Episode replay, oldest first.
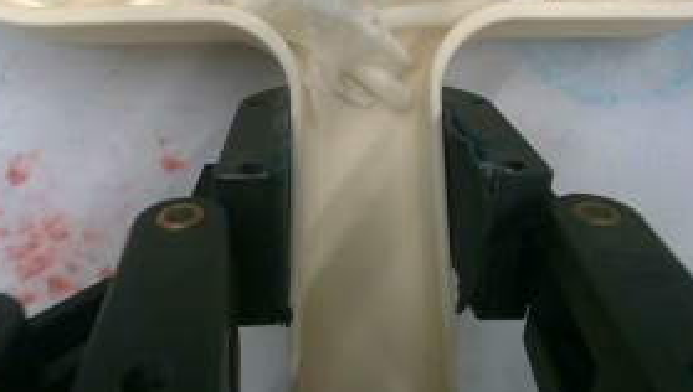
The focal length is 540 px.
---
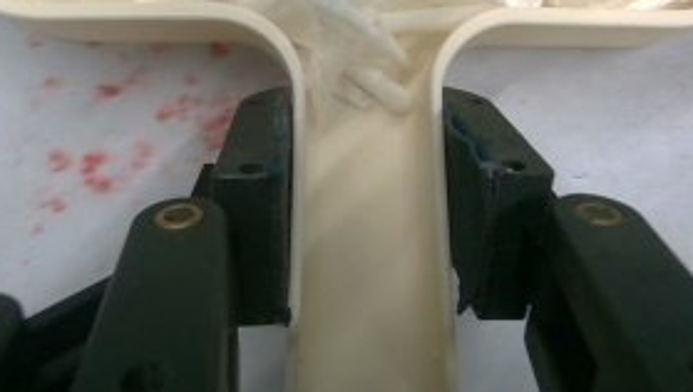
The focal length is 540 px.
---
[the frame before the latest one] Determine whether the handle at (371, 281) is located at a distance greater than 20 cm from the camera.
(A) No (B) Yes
(A) No
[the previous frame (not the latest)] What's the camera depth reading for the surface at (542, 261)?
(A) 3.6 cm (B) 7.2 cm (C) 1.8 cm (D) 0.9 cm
(B) 7.2 cm
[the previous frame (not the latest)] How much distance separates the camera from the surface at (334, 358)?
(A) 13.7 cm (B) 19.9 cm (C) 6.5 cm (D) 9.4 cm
(D) 9.4 cm
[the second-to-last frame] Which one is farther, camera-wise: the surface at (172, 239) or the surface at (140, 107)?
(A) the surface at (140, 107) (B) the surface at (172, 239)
(A) the surface at (140, 107)
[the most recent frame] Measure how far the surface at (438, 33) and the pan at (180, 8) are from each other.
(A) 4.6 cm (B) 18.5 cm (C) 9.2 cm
(A) 4.6 cm
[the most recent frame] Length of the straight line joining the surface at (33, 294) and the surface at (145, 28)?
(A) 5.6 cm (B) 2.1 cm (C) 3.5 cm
(A) 5.6 cm
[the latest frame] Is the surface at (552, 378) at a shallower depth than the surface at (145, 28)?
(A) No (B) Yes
(B) Yes
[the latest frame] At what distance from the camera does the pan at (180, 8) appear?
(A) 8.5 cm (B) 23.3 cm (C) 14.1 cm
(A) 8.5 cm
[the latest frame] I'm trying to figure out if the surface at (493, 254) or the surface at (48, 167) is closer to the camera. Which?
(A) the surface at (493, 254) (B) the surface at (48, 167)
(A) the surface at (493, 254)
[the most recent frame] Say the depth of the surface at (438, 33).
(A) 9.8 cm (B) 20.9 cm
(A) 9.8 cm
